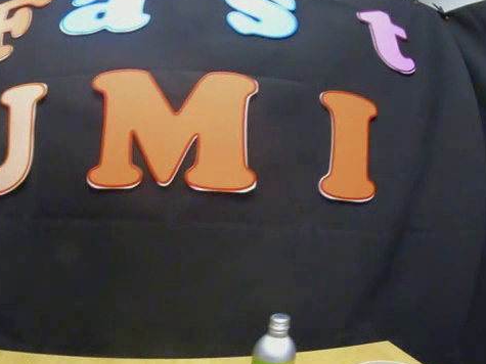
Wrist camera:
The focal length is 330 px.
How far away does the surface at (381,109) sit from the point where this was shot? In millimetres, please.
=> approx. 810 mm
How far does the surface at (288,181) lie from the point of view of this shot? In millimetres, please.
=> approx. 754 mm
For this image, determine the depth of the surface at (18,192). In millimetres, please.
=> approx. 638 mm
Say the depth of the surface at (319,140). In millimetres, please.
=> approx. 771 mm
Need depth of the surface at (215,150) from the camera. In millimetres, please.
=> approx. 723 mm
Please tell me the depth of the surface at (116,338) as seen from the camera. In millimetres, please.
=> approx. 668 mm
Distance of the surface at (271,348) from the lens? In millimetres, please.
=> approx. 396 mm
